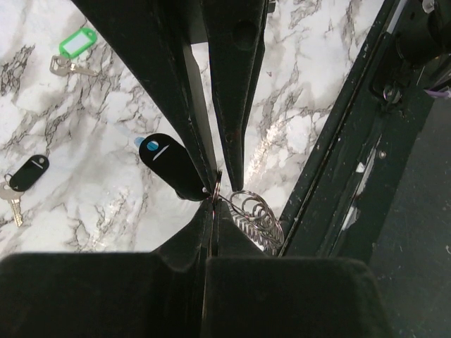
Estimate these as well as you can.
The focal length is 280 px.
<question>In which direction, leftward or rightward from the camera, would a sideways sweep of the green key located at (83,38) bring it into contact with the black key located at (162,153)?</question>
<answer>rightward</answer>
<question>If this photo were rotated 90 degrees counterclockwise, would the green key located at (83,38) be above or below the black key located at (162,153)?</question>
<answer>below</answer>
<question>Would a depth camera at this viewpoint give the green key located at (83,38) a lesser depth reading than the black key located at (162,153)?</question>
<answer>no</answer>
